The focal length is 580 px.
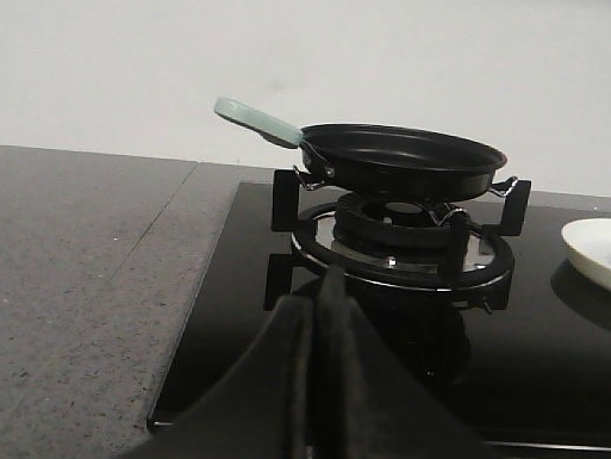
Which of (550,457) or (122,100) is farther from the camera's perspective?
(122,100)

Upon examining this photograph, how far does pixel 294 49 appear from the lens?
0.690 meters

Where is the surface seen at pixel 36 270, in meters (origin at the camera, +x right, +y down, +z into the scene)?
(-0.181, 0.027, 0.404)

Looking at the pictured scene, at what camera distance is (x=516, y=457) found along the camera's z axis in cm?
26.4

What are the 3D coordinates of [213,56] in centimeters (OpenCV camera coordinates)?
(-10.9, -20.6, 69.3)

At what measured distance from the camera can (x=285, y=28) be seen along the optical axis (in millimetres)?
681

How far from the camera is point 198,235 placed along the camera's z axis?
0.492 metres

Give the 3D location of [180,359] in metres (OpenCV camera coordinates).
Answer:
(-0.065, 0.067, 0.308)

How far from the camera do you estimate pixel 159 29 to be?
0.681 m

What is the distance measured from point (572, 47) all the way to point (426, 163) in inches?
12.96

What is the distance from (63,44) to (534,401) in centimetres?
63.4

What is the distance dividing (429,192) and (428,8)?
1.242ft

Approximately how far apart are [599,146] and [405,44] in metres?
0.281

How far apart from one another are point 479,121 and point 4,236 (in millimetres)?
538

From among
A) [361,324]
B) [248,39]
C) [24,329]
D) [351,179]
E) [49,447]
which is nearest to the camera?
[361,324]

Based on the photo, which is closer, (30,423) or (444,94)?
(30,423)

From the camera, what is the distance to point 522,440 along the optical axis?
0.878 feet

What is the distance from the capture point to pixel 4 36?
684mm

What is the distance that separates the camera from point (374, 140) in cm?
51.4

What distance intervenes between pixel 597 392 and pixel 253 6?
0.545 m

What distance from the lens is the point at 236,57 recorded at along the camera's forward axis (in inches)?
27.30

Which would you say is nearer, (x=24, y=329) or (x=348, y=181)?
(x=24, y=329)

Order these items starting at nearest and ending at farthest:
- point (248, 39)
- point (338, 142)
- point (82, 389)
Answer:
point (82, 389) < point (338, 142) < point (248, 39)
